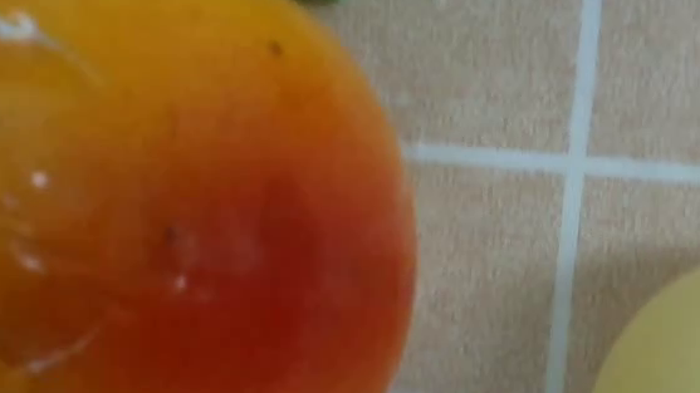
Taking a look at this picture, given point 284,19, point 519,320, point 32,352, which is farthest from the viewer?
point 519,320

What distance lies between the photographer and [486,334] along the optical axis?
0.188m

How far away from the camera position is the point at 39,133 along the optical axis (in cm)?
11.1

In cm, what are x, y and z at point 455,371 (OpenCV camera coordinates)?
(1.8, 2.9, 18.9)

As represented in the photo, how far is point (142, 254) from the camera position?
11.5 cm

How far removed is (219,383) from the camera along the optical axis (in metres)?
0.124

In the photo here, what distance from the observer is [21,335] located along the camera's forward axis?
0.109 metres

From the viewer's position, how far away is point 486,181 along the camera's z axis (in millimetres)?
187

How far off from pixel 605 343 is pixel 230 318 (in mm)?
82

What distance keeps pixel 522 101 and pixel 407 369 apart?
0.159ft

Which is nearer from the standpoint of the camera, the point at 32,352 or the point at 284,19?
the point at 32,352

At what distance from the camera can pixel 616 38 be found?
182 mm

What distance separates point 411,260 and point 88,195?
0.191 feet

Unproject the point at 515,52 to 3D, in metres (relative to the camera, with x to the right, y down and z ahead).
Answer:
(0.027, -0.023, 0.185)

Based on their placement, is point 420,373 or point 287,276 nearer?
point 287,276

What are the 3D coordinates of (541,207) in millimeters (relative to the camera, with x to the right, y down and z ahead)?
(31, 2, 185)

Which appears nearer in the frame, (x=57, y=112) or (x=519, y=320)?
(x=57, y=112)

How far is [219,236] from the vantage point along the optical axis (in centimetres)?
12.1

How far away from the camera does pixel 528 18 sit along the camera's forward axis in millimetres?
185

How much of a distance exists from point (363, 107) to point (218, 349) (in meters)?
0.041

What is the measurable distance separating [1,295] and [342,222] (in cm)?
4.4

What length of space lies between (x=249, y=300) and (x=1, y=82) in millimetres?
34

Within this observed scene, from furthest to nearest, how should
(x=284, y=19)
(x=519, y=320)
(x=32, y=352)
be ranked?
1. (x=519, y=320)
2. (x=284, y=19)
3. (x=32, y=352)
